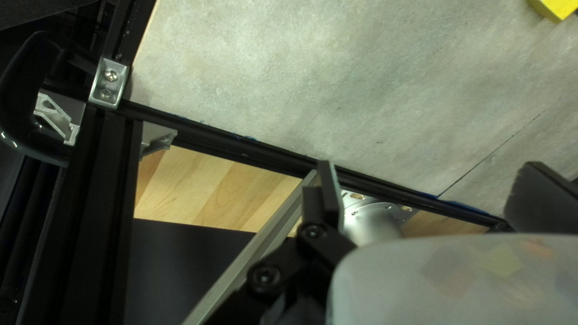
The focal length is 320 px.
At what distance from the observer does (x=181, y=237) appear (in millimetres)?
461

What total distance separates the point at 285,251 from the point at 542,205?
0.352ft

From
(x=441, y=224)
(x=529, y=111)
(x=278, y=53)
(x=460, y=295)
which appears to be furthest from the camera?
(x=441, y=224)

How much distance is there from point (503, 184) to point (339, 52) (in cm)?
45.1

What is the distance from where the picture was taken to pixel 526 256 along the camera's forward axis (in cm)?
7.5

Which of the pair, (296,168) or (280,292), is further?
(296,168)

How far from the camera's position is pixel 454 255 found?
0.076m

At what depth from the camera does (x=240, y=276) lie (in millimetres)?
211

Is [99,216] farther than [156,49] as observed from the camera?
No

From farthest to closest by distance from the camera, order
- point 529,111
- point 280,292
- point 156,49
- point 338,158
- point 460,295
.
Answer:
point 529,111 → point 338,158 → point 156,49 → point 280,292 → point 460,295

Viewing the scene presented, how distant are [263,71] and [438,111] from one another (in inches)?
8.70

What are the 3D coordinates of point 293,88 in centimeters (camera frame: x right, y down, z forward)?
(0.4, -6.9, 29.5)

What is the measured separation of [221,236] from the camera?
47.4cm

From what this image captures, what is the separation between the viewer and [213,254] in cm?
50.4

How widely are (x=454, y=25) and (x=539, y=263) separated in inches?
11.15

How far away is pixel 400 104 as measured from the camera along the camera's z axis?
1.143ft

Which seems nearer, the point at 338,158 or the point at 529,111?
the point at 338,158

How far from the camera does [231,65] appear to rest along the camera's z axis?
0.262m

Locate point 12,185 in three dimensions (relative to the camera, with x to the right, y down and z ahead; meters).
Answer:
(-0.438, 0.035, 0.508)

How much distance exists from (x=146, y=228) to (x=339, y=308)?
410mm

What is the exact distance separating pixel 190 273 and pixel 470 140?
443 millimetres

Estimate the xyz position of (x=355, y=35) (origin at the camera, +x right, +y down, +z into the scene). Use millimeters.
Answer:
(57, -110, 274)

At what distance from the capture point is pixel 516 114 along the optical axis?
421 mm
